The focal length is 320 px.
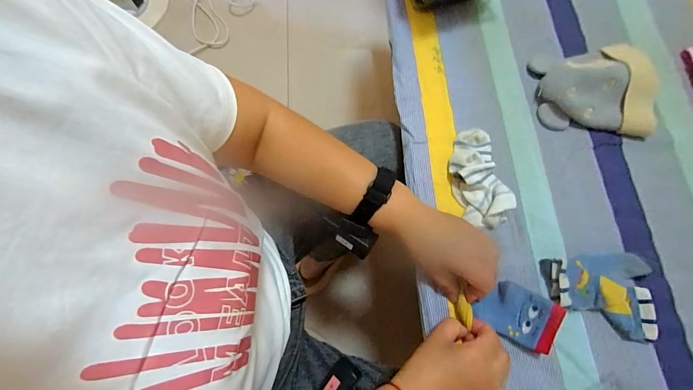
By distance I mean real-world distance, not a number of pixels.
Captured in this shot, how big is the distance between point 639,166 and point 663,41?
0.317 m

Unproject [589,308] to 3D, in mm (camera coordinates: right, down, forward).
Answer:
(288, 135, 385)

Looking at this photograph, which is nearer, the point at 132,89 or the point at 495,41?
the point at 132,89

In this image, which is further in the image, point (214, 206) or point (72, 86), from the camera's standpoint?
point (214, 206)

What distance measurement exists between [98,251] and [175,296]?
52 mm

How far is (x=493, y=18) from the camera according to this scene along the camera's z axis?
1.702 ft

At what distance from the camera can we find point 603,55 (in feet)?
1.588

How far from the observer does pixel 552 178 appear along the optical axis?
17.81 inches

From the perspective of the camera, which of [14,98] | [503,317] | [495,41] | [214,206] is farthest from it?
[495,41]

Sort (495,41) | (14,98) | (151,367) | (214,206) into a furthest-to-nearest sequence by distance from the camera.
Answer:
(495,41)
(214,206)
(151,367)
(14,98)

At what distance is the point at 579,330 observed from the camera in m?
0.380

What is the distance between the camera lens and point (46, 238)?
153 millimetres

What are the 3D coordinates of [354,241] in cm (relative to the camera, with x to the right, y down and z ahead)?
(0.9, 5.5, 38.3)

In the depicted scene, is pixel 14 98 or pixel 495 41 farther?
pixel 495 41

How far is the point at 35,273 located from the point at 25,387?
0.049 m

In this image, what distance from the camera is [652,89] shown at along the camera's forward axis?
45.9 centimetres

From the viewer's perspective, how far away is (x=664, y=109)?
45.9 cm

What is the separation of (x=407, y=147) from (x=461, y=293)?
0.686 feet

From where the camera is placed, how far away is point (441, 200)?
442 mm

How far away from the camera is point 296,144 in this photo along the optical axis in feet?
1.135

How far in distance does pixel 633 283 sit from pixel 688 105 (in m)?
0.288

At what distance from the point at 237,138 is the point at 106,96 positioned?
0.547 ft

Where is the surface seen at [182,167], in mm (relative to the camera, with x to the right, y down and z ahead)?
(-107, -18, 212)
